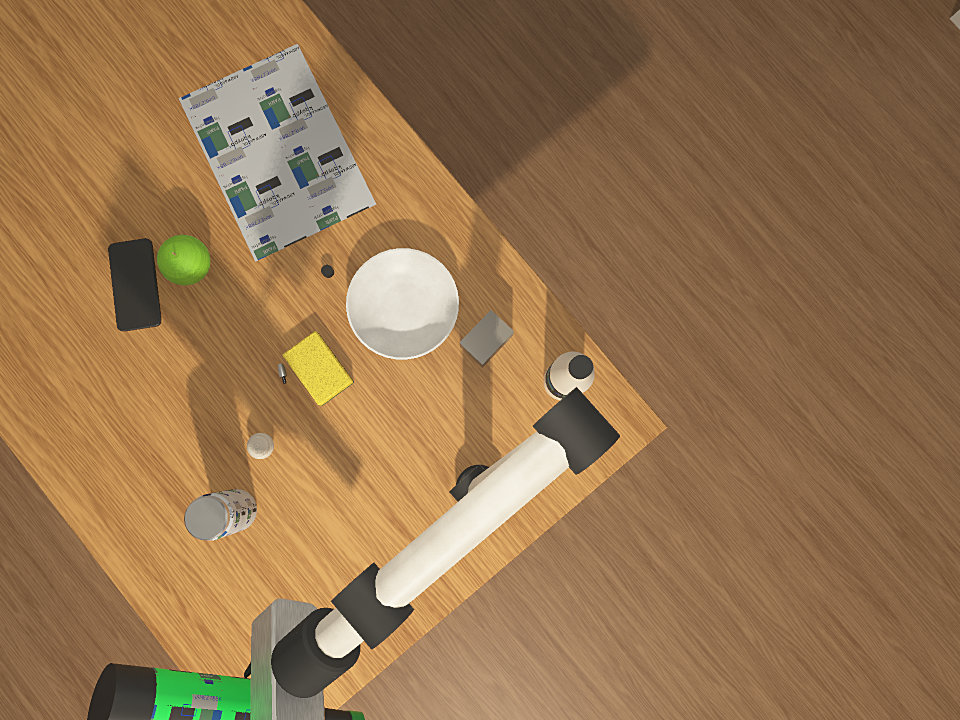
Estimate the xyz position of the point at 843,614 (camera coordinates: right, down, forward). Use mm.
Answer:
(904, 633, 2032)

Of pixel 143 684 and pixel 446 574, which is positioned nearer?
pixel 143 684

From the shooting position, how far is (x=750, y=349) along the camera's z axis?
82.74 inches

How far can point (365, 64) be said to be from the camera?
85.82 inches

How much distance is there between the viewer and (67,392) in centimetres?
125.9

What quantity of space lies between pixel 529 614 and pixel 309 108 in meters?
1.323

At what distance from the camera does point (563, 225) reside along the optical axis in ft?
7.004

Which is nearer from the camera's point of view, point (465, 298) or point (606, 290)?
point (465, 298)

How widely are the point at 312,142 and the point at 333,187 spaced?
0.082m

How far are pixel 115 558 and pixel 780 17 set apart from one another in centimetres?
206.6

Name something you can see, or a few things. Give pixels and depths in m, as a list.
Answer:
- block (486, 338): 1.217 m

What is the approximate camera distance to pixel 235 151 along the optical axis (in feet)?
4.267

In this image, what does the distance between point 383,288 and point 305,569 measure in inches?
17.49

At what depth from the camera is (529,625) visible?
2027 millimetres

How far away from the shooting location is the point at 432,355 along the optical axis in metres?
1.267

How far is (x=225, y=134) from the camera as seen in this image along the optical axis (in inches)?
51.32

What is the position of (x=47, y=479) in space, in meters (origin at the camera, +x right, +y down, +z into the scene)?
(-0.659, 0.182, 1.245)
